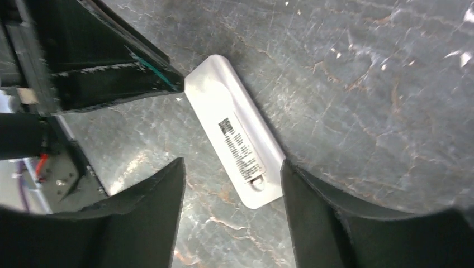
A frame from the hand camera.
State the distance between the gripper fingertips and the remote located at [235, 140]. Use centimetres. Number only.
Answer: 4.6
